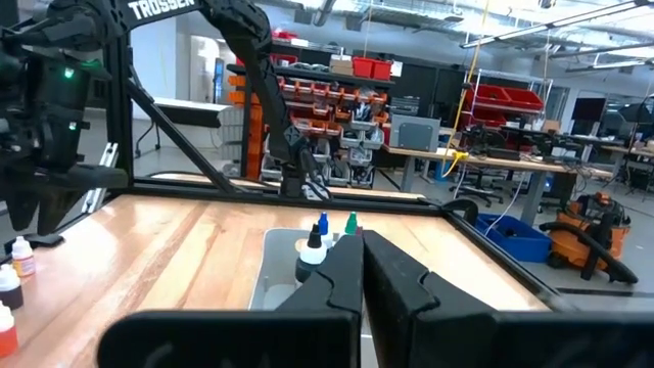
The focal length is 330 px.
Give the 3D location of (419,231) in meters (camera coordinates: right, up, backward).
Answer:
(0.189, -0.094, -0.687)

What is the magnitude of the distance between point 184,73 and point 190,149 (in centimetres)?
443.6

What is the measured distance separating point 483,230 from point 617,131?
10.369 feet

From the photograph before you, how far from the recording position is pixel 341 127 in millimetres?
2339

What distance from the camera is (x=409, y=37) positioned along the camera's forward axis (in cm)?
491.1

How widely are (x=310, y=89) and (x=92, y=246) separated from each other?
197.3 centimetres

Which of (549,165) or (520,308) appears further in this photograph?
(549,165)

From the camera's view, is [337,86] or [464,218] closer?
[464,218]

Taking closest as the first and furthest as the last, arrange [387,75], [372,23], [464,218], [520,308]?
1. [520,308]
2. [464,218]
3. [387,75]
4. [372,23]

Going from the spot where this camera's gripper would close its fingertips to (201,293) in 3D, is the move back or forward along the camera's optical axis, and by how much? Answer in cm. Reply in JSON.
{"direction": "forward", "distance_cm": 29.7}

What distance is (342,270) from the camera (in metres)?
0.075

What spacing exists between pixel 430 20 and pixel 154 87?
402.4 cm

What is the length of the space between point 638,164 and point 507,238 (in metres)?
3.789

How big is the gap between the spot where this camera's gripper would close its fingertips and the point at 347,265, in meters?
0.032

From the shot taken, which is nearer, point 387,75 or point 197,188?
point 197,188

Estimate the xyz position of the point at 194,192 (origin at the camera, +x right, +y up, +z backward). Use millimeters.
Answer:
(-291, -14, -716)

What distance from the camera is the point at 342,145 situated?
2.317m

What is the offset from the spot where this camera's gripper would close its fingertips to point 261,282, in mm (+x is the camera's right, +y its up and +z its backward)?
(-92, -97, -287)

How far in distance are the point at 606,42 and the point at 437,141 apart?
4.431 meters

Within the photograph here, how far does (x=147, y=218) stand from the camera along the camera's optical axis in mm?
595

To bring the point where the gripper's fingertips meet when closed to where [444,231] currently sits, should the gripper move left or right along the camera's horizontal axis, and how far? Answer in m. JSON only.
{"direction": "right", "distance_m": 0.235}

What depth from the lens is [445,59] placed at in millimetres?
4992

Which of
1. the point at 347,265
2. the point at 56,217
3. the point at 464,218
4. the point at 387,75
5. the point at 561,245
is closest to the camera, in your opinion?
the point at 347,265

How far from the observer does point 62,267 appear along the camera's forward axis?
0.423m

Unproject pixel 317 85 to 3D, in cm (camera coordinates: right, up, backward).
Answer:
(-8.1, 70.7, -231.6)

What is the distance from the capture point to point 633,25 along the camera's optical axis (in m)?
4.528

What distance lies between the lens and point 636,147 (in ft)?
13.711
